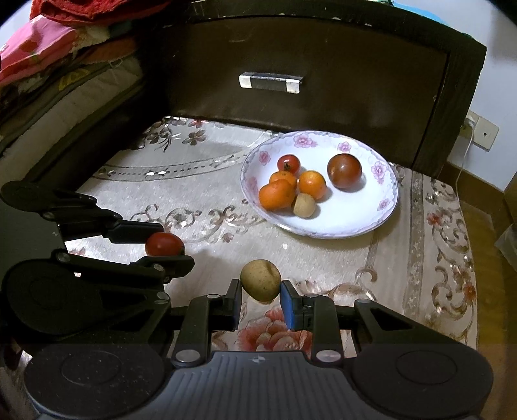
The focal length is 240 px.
The small tan round fruit located at (261, 279) narrower than 6 centimeters? Format: JSON -> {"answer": true}
When the small tan round fruit located at (261, 279) is moved to the white floral plate located at (343, 213), does it go right or left in the photo? Format: JSON -> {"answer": "right"}
Look at the white floral plate located at (343, 213). Is the small tan round fruit located at (261, 279) farther from the camera than that, or closer? Format: JSON -> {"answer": "closer"}
